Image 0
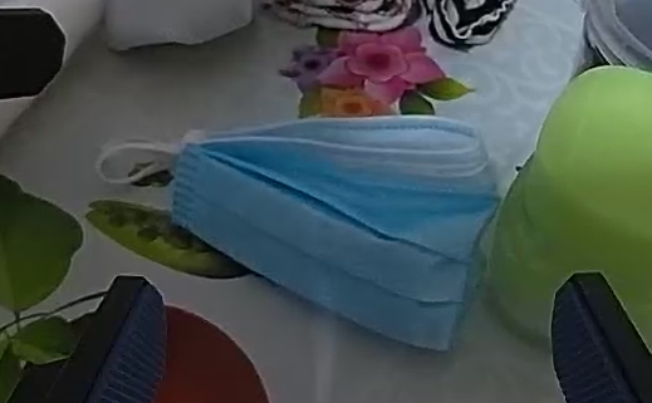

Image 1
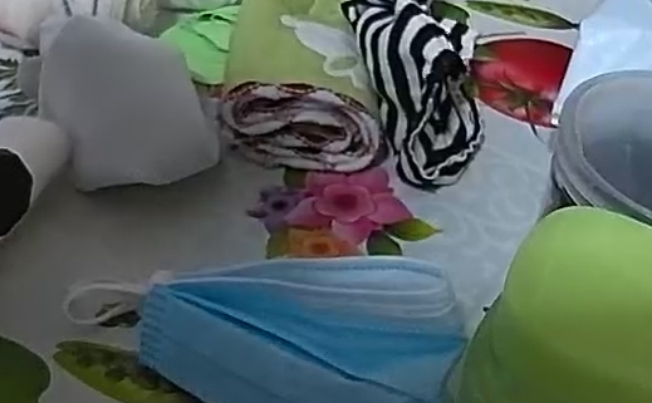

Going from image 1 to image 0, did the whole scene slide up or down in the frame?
up
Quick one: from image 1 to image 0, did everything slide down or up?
up
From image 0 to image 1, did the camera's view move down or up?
up
